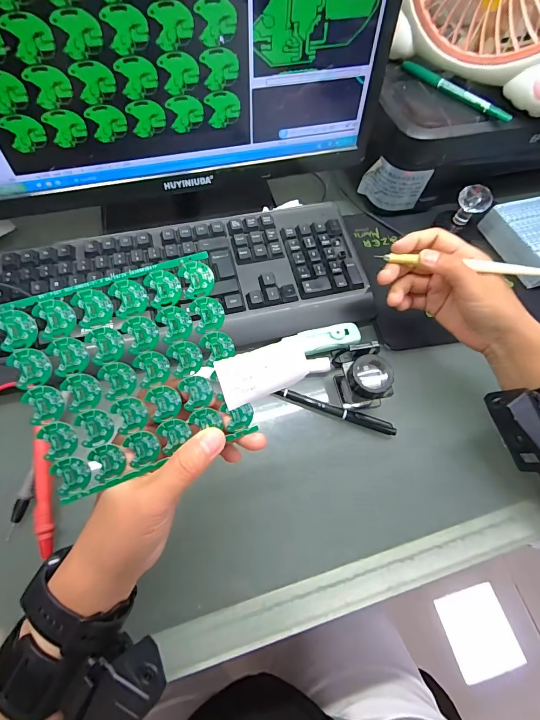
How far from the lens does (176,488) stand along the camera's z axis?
209 millimetres

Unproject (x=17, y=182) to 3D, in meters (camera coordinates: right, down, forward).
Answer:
(-0.259, -0.183, 0.338)

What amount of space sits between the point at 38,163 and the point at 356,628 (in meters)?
0.67

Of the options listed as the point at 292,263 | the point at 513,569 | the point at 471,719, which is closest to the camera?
the point at 292,263

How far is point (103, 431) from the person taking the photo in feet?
0.68

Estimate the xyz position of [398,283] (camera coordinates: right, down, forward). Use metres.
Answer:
(0.122, -0.075, 0.343)

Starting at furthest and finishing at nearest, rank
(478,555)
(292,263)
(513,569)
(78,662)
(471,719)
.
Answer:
(471,719) > (513,569) > (292,263) > (478,555) > (78,662)

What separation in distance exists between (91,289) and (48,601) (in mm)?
184

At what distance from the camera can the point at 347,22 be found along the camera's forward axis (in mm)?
309

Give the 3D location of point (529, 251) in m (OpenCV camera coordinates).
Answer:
(0.308, -0.133, 0.435)

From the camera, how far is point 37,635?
21.4 cm

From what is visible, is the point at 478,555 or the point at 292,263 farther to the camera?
the point at 292,263

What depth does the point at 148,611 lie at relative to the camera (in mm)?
275

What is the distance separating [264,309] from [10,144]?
11.42 inches

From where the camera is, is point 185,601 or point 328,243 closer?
point 185,601

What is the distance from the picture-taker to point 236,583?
12.16 inches

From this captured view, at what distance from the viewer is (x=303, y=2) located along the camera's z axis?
0.942ft

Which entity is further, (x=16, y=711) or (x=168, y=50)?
(x=168, y=50)

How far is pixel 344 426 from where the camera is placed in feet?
1.21

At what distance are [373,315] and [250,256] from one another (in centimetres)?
15.7

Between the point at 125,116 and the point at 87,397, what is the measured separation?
28.2cm

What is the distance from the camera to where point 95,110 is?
0.30m

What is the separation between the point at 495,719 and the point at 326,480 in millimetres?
1308
